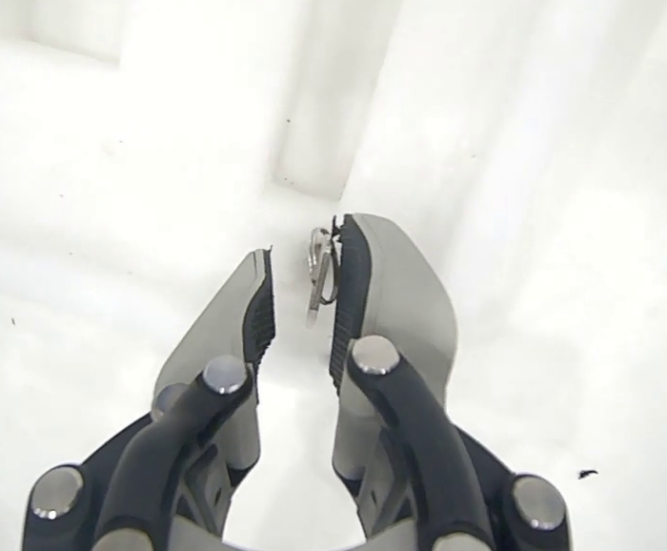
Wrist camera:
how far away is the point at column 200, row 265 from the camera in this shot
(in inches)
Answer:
5.7 in
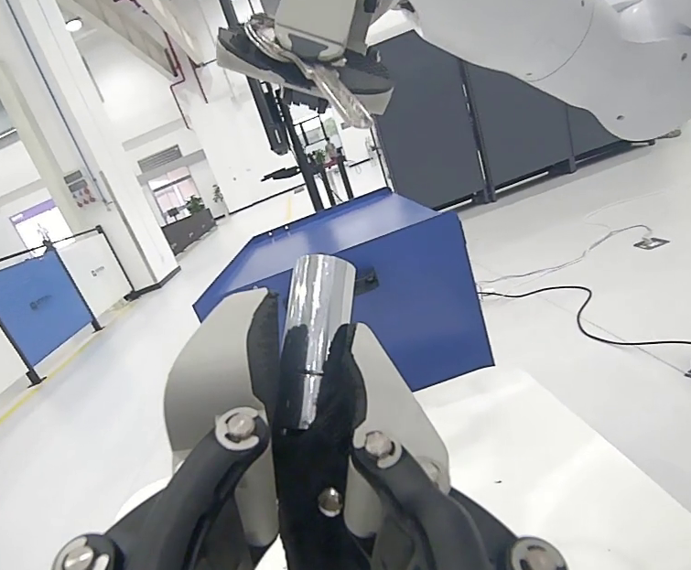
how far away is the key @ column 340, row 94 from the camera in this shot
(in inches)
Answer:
5.3 in
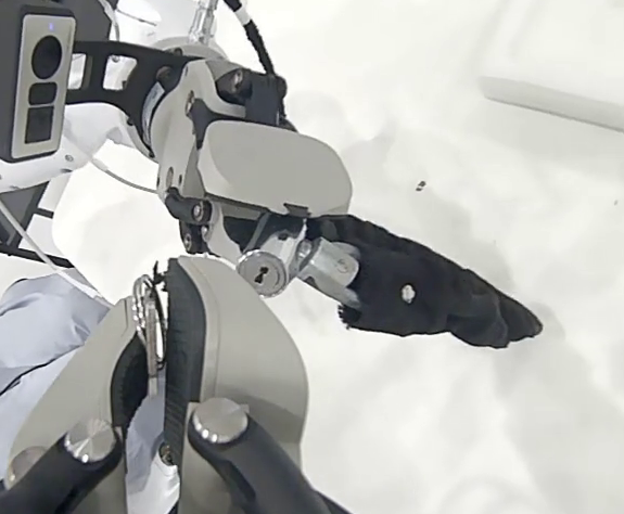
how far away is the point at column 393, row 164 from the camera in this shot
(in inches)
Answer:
19.9 in
